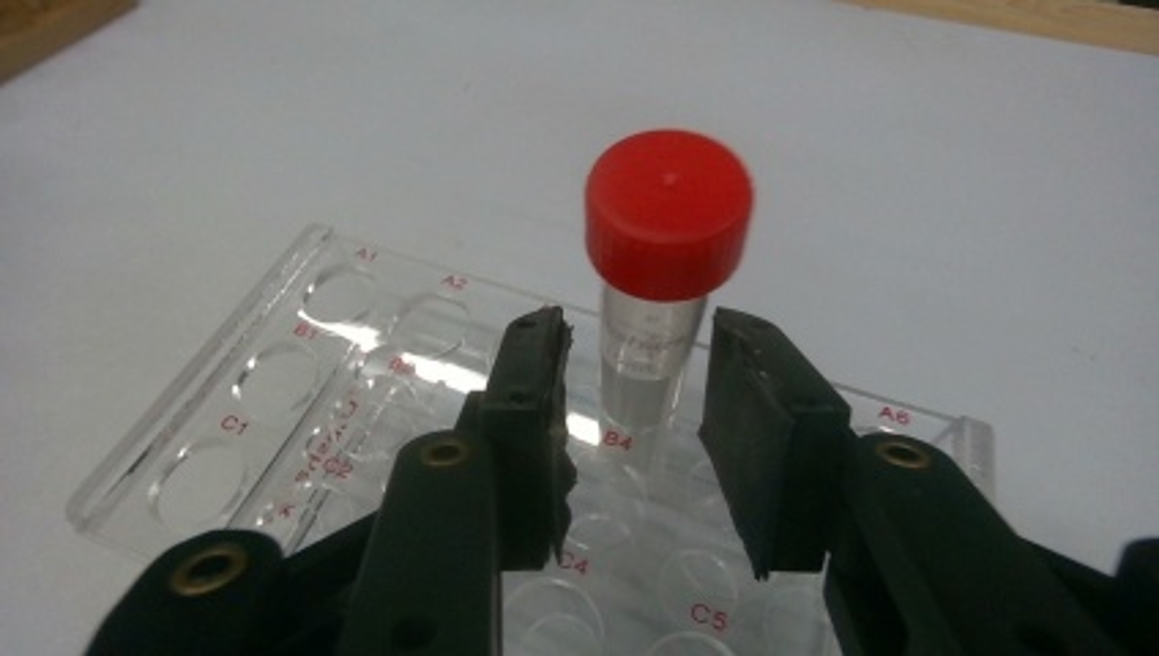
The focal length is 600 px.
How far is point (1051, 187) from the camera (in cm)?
24.7
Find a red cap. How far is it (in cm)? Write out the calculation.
Pixel: (671, 189)
Edge pixels: (668, 132), (668, 299)
Span in pixels = 299 - 132 = 167 px
Physical span ≈ 2.1 cm
Depth = focal length × physical span / span in pixels = 600 × 2.1 / 167 = 7.5 cm
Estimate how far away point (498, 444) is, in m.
0.074
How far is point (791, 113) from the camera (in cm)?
28.0
